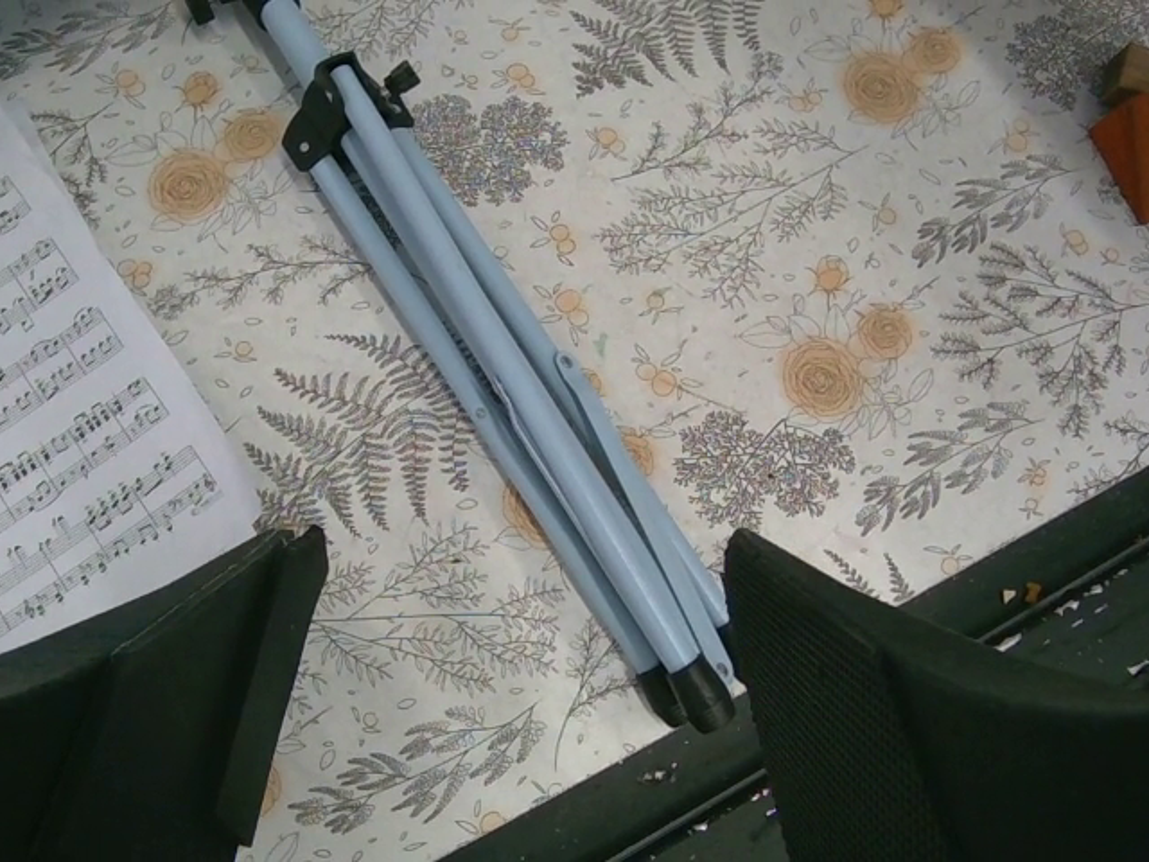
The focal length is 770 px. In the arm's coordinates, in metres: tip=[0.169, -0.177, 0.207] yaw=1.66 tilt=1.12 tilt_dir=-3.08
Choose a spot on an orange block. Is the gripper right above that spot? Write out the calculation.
Orange block: at (1137, 135)
Going straight down, the gripper lands at: (495, 592)
Error right in the image ≈ 0.326 m
Error up in the image ≈ 0.229 m
Image right, in the arm's axes = (cos(yaw), sin(yaw)) = (cos(1.66), sin(1.66)) = (-0.089, 0.996)
Image up, in the arm's axes = (-sin(yaw), cos(yaw)) = (-0.996, -0.089)
Move = error right × image right + error up × image up = 0.326 × (-0.089, 0.996) + 0.229 × (-0.996, -0.089) = (-0.257, 0.304) m
Target = tip + move = (0.169, -0.177) + (-0.257, 0.304) = (-0.088, 0.127) m
Length of the move = √((-0.257)² + 0.304²) = 0.398 m
Lined up (within 0.02 m)? 0.398 ≥ 0.02, so no
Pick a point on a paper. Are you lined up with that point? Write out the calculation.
Paper: at (4, 480)
Going straight down, the gripper lands at: (495, 592)
Error right in the image ≈ -0.221 m
Error up in the image ≈ 0.048 m
Image right, in the arm's axes = (cos(yaw), sin(yaw)) = (cos(1.66), sin(1.66)) = (-0.089, 0.996)
Image up, in the arm's axes = (-sin(yaw), cos(yaw)) = (-0.996, -0.089)
Move = error right × image right + error up × image up = -0.221 × (-0.089, 0.996) + 0.048 × (-0.996, -0.089) = (-0.028, -0.224) m
Target = tip + move = (0.169, -0.177) + (-0.028, -0.224) = (0.141, -0.401) m
Length of the move = √((-0.028)² + (-0.224)²) = 0.226 m
Lined up (within 0.02 m)? 0.226 ≥ 0.02, so no
